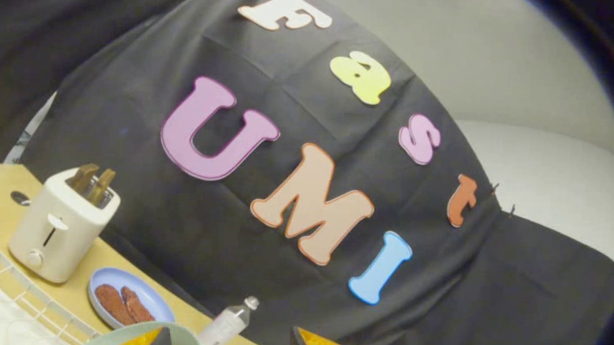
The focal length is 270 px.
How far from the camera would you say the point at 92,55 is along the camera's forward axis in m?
0.573

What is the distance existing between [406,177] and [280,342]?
0.782 meters

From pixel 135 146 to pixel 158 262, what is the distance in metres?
0.390

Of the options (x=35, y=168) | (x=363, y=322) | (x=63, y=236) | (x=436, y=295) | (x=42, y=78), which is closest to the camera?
(x=63, y=236)

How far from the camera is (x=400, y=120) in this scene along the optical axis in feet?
3.307

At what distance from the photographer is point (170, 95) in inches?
28.07

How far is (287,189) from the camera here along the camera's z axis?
79.8 cm

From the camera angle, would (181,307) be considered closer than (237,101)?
Yes

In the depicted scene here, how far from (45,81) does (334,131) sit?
3.005 ft

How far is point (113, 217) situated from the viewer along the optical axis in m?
0.611

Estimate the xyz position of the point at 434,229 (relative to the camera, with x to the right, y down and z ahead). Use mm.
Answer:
(512, 223, 974)

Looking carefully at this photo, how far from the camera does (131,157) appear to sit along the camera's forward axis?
0.648 meters

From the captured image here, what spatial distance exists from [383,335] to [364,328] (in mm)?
115

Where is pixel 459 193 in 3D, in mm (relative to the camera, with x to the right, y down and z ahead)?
(669, 65, 1054)

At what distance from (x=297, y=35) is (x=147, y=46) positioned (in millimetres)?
526

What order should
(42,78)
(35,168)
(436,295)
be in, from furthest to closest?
(436,295) → (35,168) → (42,78)

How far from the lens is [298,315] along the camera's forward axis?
746 mm

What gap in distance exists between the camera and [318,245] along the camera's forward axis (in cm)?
80.3

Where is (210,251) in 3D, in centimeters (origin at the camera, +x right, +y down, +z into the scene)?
(-26.6, 24.9, 69.5)

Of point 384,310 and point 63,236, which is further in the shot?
point 384,310

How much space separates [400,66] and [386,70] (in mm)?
107

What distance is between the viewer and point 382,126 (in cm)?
96.8
